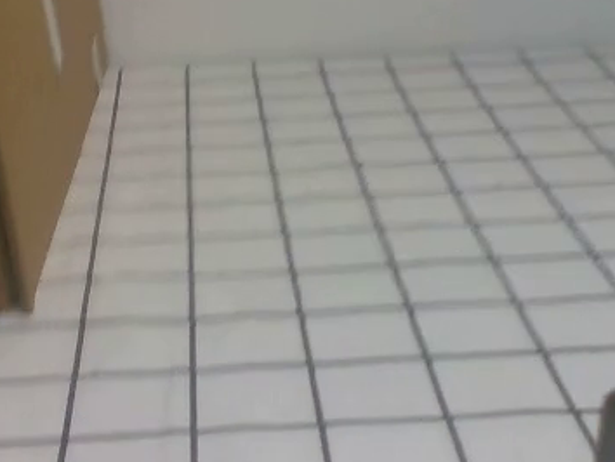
Q1. Which lies at a shorter distance from the camera: the spot at x=122, y=447 or the spot at x=136, y=221?
A1. spot at x=122, y=447

Q2. Which lies at a shorter distance from the camera: the spot at x=150, y=178 or the spot at x=603, y=49?
A2. spot at x=150, y=178

Q3. Which lies at a shorter distance from the camera: the spot at x=459, y=306 or the spot at x=456, y=214?
A3. spot at x=459, y=306

